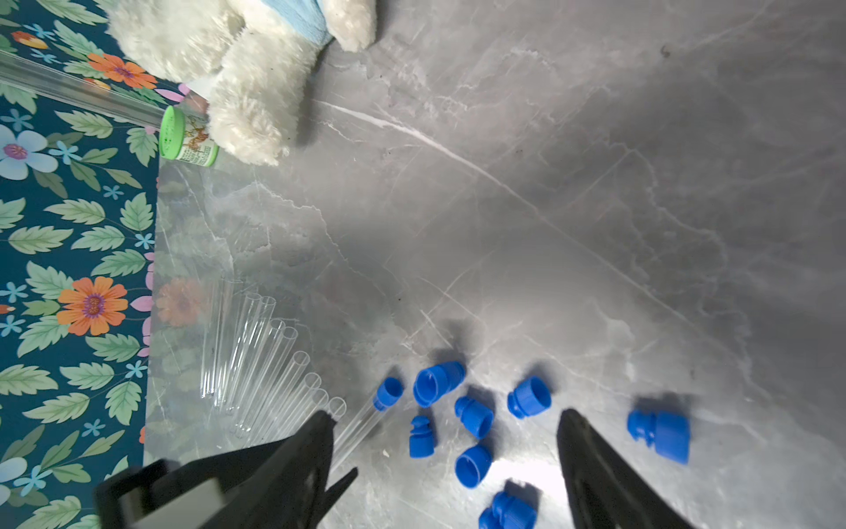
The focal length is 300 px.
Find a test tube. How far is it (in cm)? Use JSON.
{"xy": [283, 335], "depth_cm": 30.5}
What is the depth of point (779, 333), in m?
0.110
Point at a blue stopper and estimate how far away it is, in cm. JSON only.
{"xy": [530, 399], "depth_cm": 14.7}
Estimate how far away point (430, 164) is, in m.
0.210
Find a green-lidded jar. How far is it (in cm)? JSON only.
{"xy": [186, 144], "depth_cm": 40.9}
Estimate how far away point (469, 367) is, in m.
0.182
